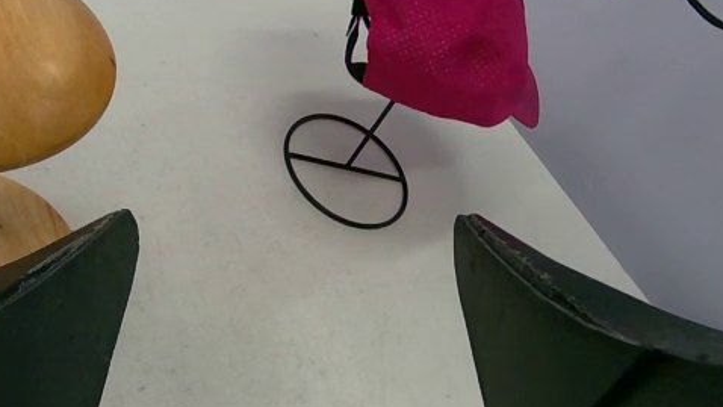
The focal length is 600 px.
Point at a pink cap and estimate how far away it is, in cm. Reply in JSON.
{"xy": [446, 38], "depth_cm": 41.6}
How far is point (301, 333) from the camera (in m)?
0.47
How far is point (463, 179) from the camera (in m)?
0.70
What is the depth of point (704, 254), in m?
0.73
